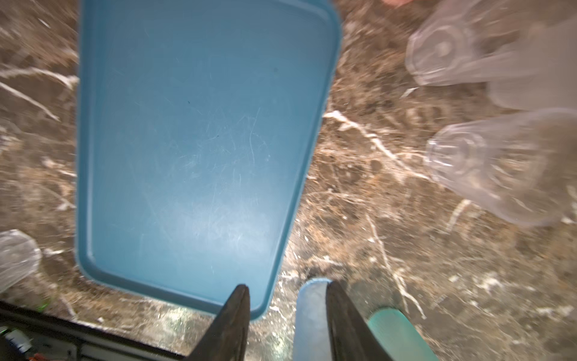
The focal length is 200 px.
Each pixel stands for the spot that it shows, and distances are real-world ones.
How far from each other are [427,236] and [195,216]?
30.0 centimetres

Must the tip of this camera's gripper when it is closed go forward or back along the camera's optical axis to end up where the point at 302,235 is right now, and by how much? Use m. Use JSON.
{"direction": "forward", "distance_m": 0.173}

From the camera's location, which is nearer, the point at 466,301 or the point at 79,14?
the point at 79,14

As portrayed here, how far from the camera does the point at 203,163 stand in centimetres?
24.5

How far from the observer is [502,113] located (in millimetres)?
228

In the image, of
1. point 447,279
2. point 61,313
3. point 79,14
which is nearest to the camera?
point 79,14

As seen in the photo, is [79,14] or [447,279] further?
[447,279]

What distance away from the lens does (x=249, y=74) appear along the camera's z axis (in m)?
0.223

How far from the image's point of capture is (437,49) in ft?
0.705

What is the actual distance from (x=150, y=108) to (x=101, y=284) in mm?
238

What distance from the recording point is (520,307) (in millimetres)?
277

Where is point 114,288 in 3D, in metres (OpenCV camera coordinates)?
(-0.257, 0.151, 0.297)

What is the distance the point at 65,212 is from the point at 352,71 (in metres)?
0.406

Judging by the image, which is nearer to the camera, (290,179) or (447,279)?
(290,179)

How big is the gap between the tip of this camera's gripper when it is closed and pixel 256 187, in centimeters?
16.5

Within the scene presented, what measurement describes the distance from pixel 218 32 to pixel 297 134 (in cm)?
13.2

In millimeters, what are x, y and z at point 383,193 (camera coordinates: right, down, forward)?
(118, 17, 251)

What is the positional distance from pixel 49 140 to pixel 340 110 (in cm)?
36.1

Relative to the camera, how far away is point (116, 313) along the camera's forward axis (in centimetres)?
30.6

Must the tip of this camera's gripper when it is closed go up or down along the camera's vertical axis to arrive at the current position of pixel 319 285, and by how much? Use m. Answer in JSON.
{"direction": "down", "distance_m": 0.084}

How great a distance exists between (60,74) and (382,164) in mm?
393

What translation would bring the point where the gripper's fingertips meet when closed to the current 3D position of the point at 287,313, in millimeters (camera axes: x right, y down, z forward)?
(-1, 133, 200)

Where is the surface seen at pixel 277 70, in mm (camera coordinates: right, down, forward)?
(-12, -111, 221)

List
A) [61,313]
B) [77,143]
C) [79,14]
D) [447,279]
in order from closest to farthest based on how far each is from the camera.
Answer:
[79,14], [77,143], [447,279], [61,313]

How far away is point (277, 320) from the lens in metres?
0.297

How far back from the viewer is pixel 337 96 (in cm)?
23.0

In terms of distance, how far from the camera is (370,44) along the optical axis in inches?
8.57
